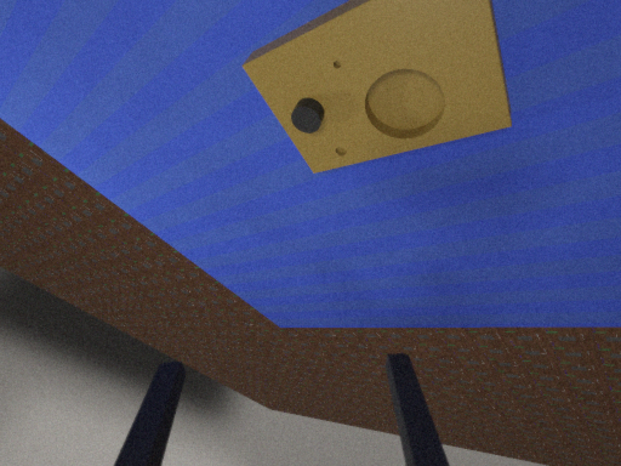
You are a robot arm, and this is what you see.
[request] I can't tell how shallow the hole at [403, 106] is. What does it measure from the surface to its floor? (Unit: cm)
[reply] 1
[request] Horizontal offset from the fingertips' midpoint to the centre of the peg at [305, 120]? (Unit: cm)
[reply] 5
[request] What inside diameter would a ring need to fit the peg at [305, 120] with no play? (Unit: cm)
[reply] 2
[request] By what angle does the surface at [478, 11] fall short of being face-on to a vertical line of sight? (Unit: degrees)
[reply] 0
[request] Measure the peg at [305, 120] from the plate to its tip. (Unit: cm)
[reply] 1
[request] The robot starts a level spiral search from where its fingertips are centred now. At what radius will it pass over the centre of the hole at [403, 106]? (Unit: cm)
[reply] 2
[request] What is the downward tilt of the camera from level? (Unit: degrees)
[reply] 34
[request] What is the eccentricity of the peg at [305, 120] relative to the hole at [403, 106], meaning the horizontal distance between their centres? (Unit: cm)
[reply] 6
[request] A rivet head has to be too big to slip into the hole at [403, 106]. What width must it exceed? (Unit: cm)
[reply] 5
